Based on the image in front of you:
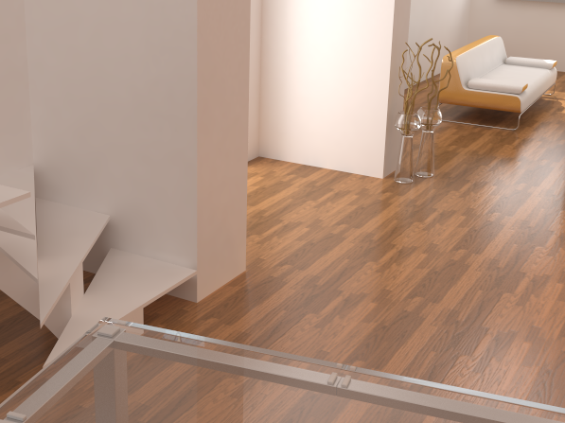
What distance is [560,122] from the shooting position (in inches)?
338

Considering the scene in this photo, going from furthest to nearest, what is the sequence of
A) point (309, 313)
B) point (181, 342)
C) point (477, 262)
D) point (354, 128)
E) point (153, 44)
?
point (354, 128)
point (477, 262)
point (309, 313)
point (153, 44)
point (181, 342)

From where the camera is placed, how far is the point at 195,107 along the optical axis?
13.4 ft

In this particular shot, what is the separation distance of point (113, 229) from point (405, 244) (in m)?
1.85

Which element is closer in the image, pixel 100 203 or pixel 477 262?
pixel 100 203

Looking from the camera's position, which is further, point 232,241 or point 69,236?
point 232,241

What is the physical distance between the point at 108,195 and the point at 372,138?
265cm

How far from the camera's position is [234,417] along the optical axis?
2.14 m

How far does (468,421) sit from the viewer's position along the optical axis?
2.16 meters

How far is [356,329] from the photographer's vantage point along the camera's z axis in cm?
421

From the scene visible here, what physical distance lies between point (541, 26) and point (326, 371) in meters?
10.1

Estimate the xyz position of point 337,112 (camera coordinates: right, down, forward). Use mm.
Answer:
(434, -787, 6623)

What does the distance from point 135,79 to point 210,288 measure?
1.18m

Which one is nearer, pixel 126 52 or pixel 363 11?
pixel 126 52

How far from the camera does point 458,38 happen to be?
11.6 metres

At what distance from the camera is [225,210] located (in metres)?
4.52

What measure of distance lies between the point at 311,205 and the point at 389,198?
0.61 metres

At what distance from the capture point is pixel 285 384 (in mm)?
2297

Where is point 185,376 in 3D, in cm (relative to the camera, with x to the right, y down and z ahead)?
(-26, 45, 232)

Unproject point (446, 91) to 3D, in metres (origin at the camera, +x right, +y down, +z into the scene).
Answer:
(1.63, -1.20, 8.38)

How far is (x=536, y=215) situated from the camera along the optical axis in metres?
5.90

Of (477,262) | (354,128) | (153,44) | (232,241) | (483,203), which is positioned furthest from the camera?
(354,128)

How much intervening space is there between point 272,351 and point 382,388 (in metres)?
0.35
